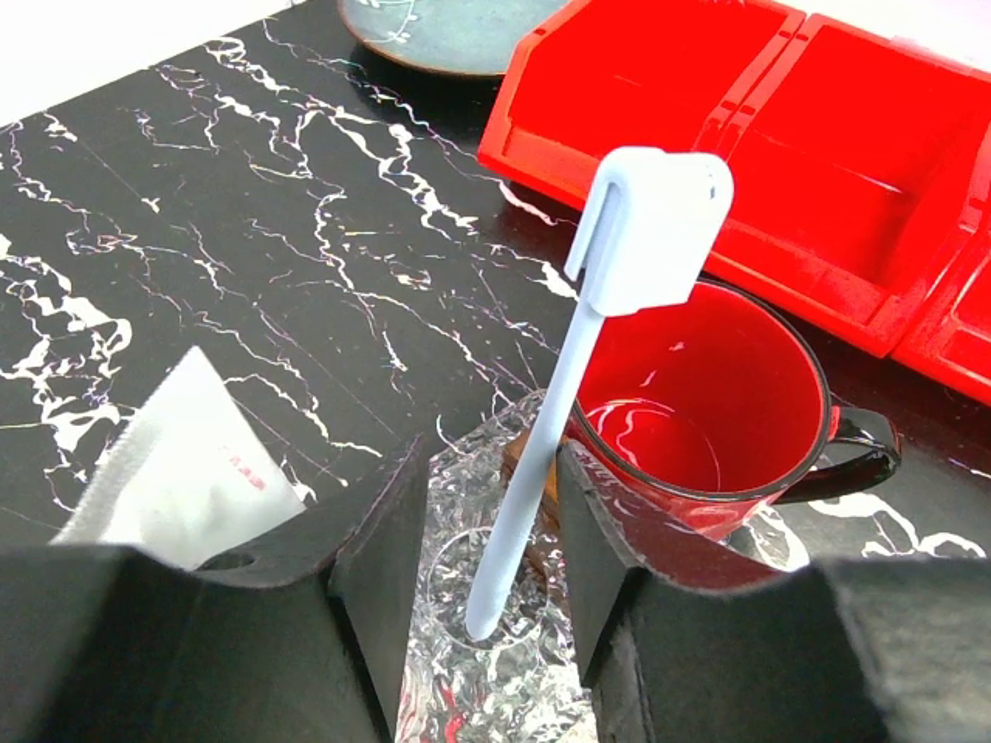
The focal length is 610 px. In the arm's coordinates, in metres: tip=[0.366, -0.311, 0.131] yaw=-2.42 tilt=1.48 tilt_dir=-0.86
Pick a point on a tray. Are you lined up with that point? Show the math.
Tray: pixel (465, 681)
Spot straight below the gripper: (479, 590)
Offset right in the image ~ -0.005 m
Offset up in the image ~ -0.033 m
Image right, in the arm's axes = (cos(yaw), sin(yaw)) = (cos(-2.42), sin(-2.42)) = (-0.751, -0.661)
Image up, in the arm's axes = (-sin(yaw), cos(yaw)) = (0.661, -0.751)
Move = offset right * image right + offset up * image up = -0.005 * (-0.751, -0.661) + (-0.033) * (0.661, -0.751) = (-0.018, 0.028) m
Target = tip + move = (0.366, -0.311) + (-0.018, 0.028) = (0.348, -0.283) m
Length of the move = sqrt((-0.018)**2 + 0.028**2) = 0.033 m
Lined up (within 0.02 m)? 0.033 >= 0.02, so no
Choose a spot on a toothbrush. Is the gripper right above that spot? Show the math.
Toothbrush: pixel (558, 410)
Spot straight below the gripper: (479, 590)
Offset right in the image ~ 0.016 m
Offset up in the image ~ 0.008 m
Image right, in the arm's axes = (cos(yaw), sin(yaw)) = (cos(-2.42), sin(-2.42)) = (-0.751, -0.661)
Image up, in the arm's axes = (-sin(yaw), cos(yaw)) = (0.661, -0.751)
Move = offset right * image right + offset up * image up = 0.016 * (-0.751, -0.661) + 0.008 * (0.661, -0.751) = (-0.007, -0.017) m
Target = tip + move = (0.366, -0.311) + (-0.007, -0.017) = (0.359, -0.328) m
Length of the move = sqrt((-0.007)**2 + (-0.017)**2) = 0.018 m
Lined up (within 0.02 m)? 0.018 < 0.02, so yes
